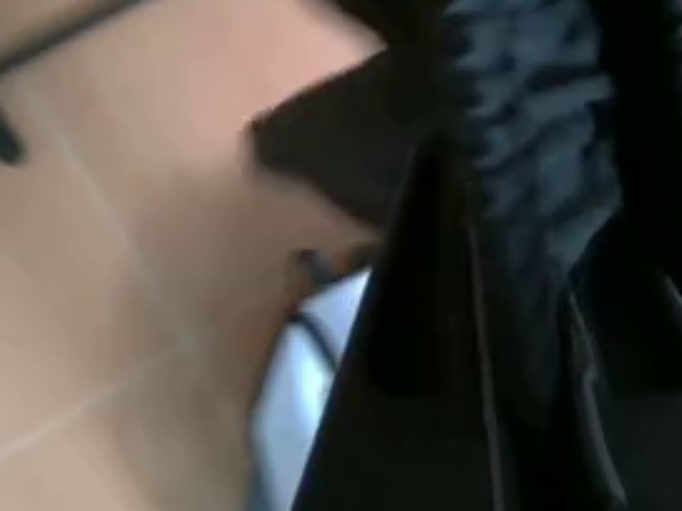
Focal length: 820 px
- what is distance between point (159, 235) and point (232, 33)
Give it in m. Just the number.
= 0.32
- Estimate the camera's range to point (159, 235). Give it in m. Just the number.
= 1.26
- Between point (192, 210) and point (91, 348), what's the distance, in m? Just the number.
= 0.24
